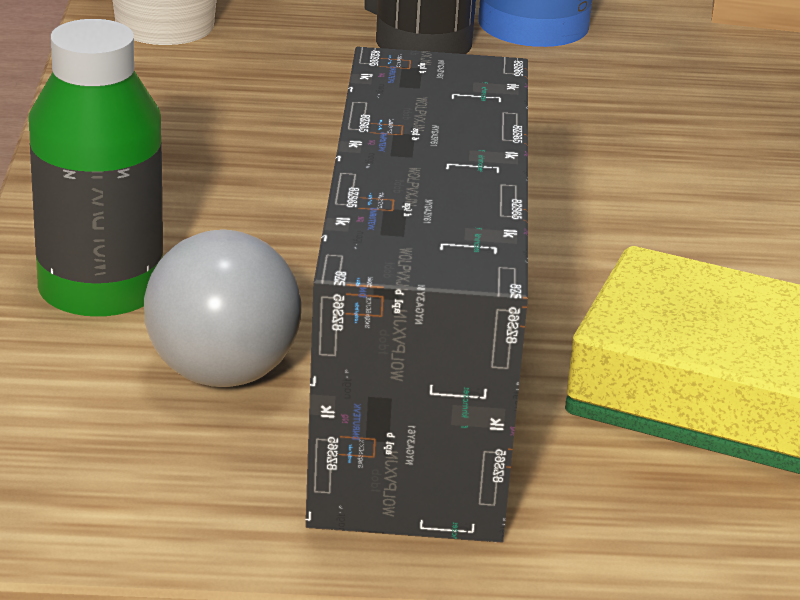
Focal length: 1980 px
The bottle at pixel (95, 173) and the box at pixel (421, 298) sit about 0.175 m from each other.
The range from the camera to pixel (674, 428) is 0.704 m.
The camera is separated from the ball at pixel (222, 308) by 0.686 m.
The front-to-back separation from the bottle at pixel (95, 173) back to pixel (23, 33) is 1.774 m.
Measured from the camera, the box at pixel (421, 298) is 0.604 m away.
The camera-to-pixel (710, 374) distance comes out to 0.687 m.
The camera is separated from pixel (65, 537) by 0.645 m.
